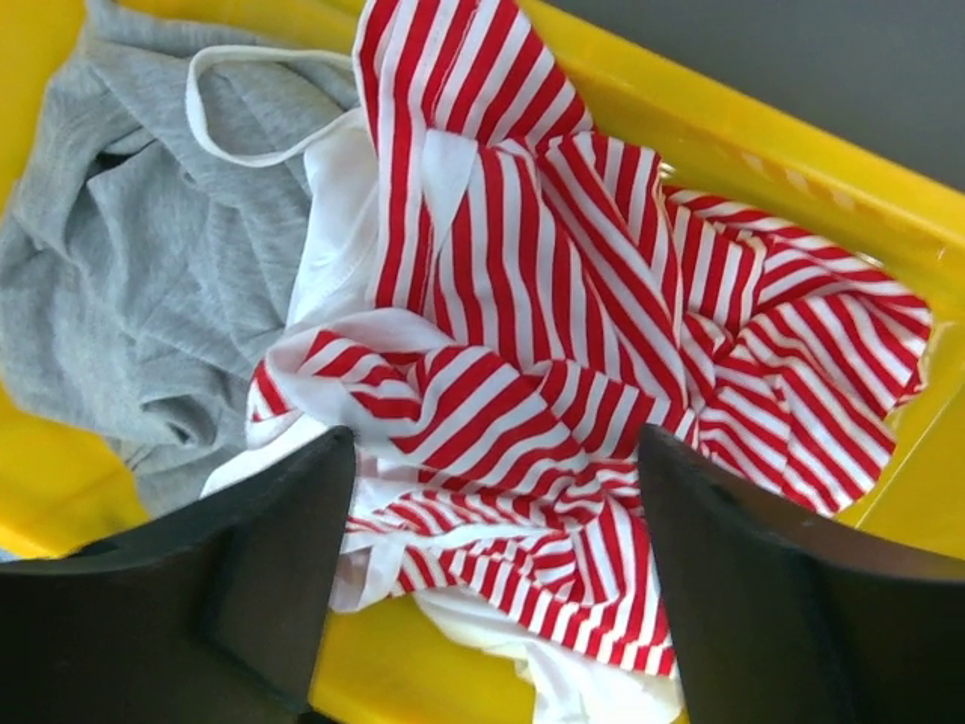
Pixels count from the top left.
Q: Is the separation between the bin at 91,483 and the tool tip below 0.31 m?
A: Yes.
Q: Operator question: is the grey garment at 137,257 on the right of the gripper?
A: No.
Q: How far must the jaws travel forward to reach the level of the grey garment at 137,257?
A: 3.2 in.
